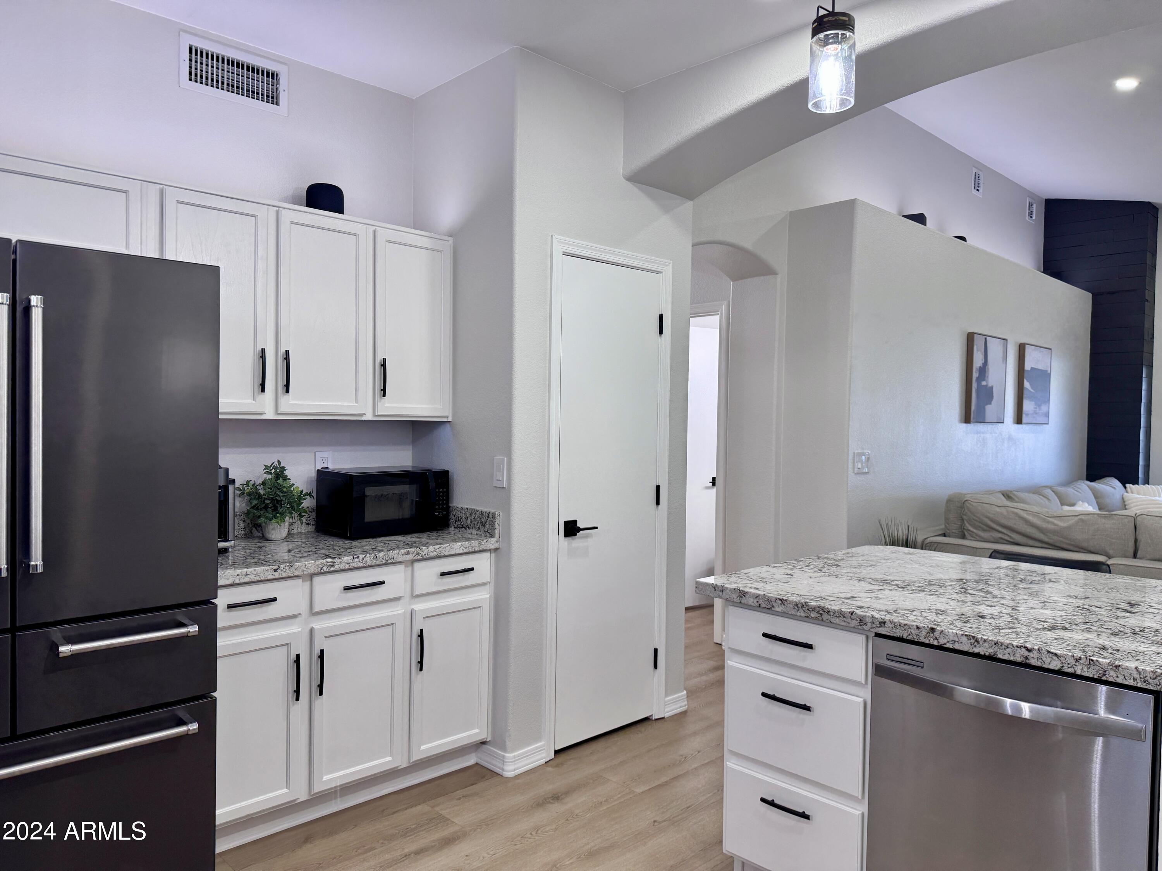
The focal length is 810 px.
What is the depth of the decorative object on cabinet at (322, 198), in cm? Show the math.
Opposite edges: (305, 198), (344, 198)
Actual span ≈ 15.0 cm
Span in the image = 344 - 305 = 39 px
Distance = focal length · actual span / span in the image = 810 · 15.0 / 39 = 311.5 cm
